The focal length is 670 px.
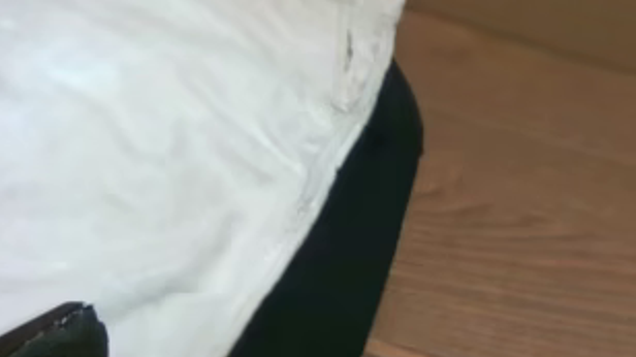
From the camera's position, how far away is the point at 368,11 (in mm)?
524

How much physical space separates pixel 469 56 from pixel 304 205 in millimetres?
265

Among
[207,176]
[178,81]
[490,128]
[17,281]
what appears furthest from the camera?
[490,128]

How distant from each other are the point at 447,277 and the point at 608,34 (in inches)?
13.35

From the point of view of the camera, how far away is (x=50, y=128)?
1.095 feet

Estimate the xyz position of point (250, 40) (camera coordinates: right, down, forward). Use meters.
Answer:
(-0.040, -0.086, 0.421)

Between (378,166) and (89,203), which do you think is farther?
(378,166)

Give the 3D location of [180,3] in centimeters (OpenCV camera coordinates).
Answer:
(-8.3, -10.8, 42.2)

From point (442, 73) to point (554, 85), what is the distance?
97 millimetres

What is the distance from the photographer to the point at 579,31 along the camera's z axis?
0.57 meters

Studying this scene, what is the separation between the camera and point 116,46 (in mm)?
368

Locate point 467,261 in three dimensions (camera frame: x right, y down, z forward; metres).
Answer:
(0.080, 0.044, 0.355)

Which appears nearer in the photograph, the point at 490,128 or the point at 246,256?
the point at 246,256

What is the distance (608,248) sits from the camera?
376 millimetres

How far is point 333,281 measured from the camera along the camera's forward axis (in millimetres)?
331

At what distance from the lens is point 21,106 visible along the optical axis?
1.111ft

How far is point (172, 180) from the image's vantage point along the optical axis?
0.33 m

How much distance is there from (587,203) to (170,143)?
0.825 ft

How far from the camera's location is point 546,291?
1.127 ft

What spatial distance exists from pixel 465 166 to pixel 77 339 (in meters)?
0.35

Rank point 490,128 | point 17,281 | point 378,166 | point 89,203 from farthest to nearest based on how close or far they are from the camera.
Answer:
point 490,128, point 378,166, point 89,203, point 17,281

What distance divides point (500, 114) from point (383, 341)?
0.769 feet

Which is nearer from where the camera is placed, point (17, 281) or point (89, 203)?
point (17, 281)
